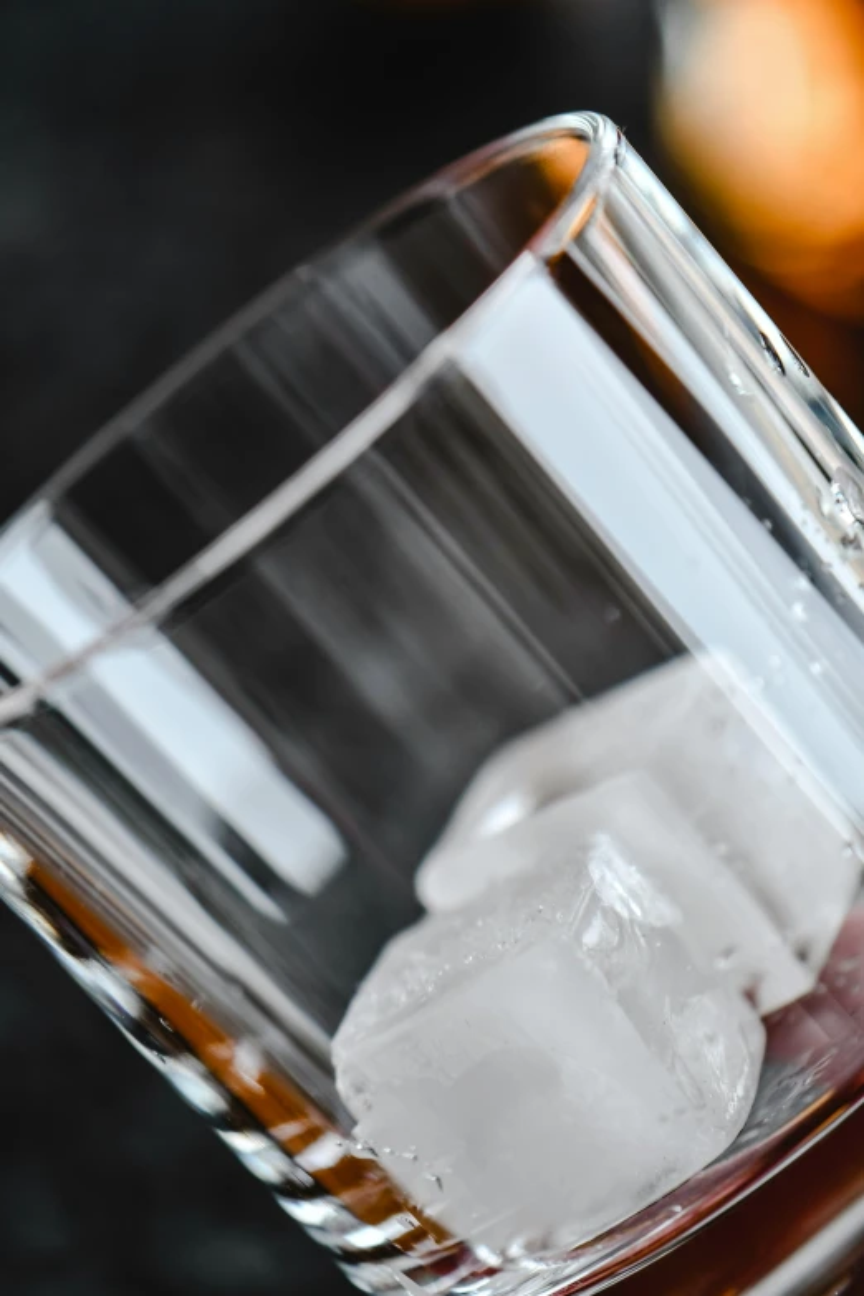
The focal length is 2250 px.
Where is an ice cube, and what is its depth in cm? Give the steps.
Position in the image: (548, 1056)
Opposite edges: (356, 1136), (724, 984)
Size in the image = sqrt((724 - 356)^2 + (1136 - 984)^2) = 398 px
Actual size: about 3.5 cm
Depth = focal length * actual size / size in the image = 2250 * 3.5 / 398 = 19.8 cm
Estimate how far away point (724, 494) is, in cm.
20.0
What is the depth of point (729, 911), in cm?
19.8
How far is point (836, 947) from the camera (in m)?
0.206
